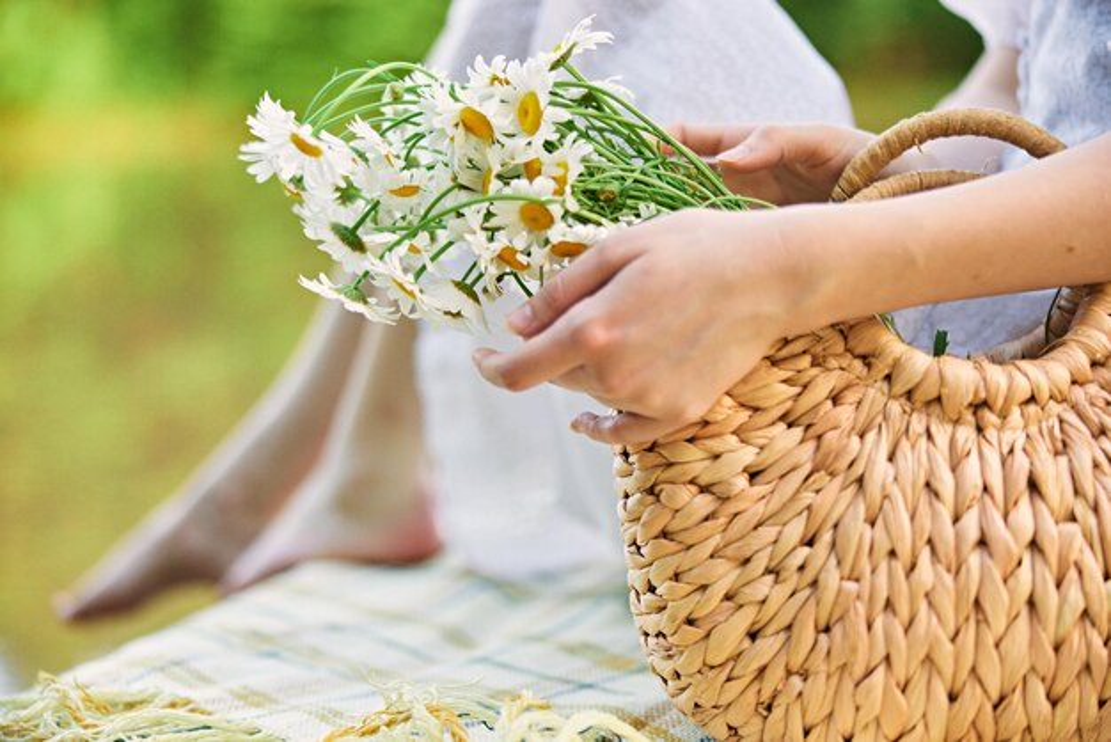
Q1. Say the depth of the bouquet of daisies near (469,176).
Options: 102 centimetres | 156 centimetres
A1. 102 centimetres

Q2. i need the depth for the basket handle near (941,130)
Options: 110 centimetres | 175 centimetres
A2. 110 centimetres

Q3. Taking depth into account, what's the distance between the bouquet of daisies near (469,176) and the surface at (877,284)?
Options: 21 centimetres | 12 centimetres
A3. 21 centimetres

Q4. Can you estimate how far the surface at (655,283) is from the basket handle near (941,130)?
Options: 35 centimetres | 23 centimetres
A4. 23 centimetres

Q5. Not the pixel distance, the real one: how far is the surface at (488,73) from the surface at (366,226)?
Options: 18 centimetres | 6 centimetres | 10 centimetres | 4 centimetres
A5. 10 centimetres

Q6. the depth at the surface at (488,73)?
Options: 100 centimetres | 55 centimetres | 30 centimetres | 17 centimetres
A6. 100 centimetres

Q7. Depth of the surface at (655,283) from the viewer?
Options: 96 centimetres | 198 centimetres | 406 centimetres
A7. 96 centimetres

